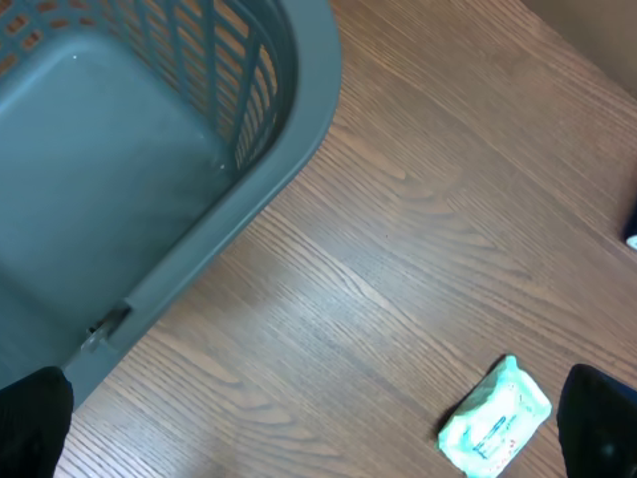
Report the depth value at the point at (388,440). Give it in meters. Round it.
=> That's 0.46 m.
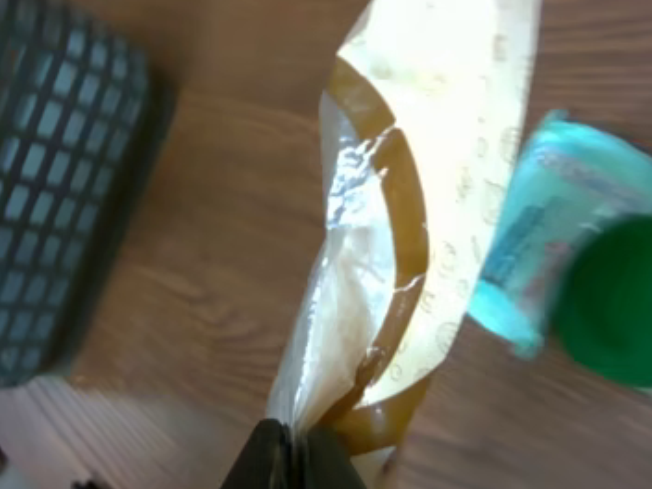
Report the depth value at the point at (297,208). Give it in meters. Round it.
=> That's 0.46 m.
